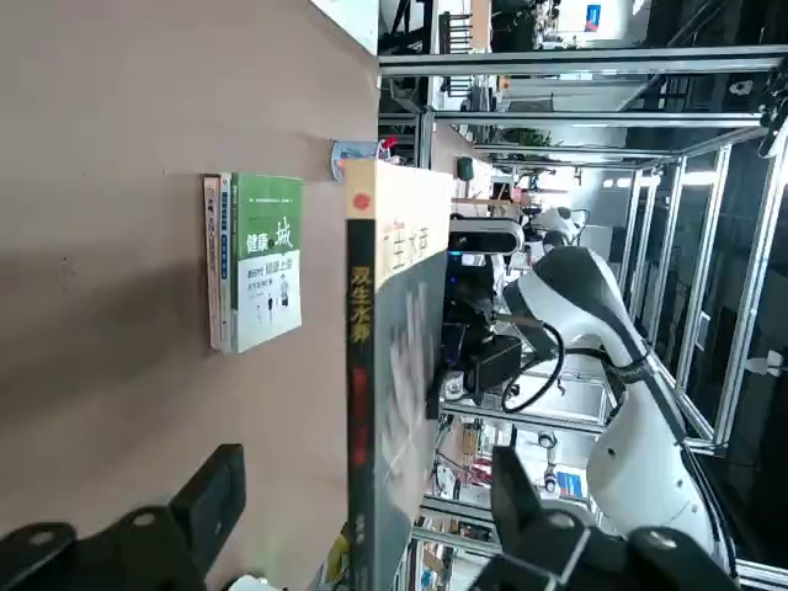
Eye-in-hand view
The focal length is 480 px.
lateral move to align with the book at (398,203): 0.008 m right
Own-frame vertical end effector shift toward the book at (398,203): up
axial distance tip to the book at (398,203): 0.042 m
